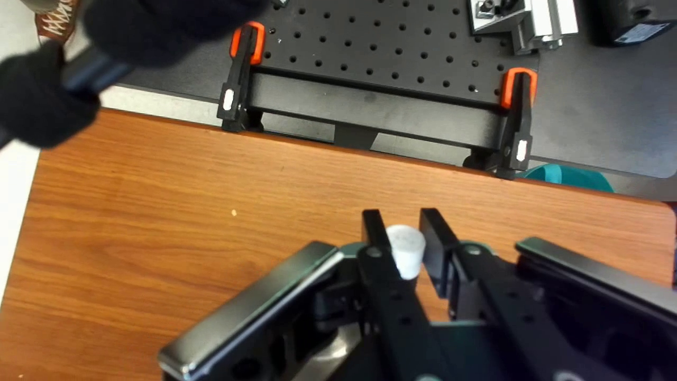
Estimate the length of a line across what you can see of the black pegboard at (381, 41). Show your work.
True span ≈ 27.1 cm
Endpoints: (266, 28), (538, 59)
Apparent span = √((538 - 266)² + (59 - 28)²) = 274 px
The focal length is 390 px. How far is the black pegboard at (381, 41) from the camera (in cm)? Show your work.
Distance = focal length · true span / apparent span = 390 · 27.1 / 274 = 38.6 cm
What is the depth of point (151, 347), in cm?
34.9
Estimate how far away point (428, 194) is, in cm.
36.3
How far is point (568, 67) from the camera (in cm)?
39.7
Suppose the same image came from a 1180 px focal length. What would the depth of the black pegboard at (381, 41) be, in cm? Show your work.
Distance = focal length · true span / apparent span = 1180 · 27.1 / 274 = 116.7 cm
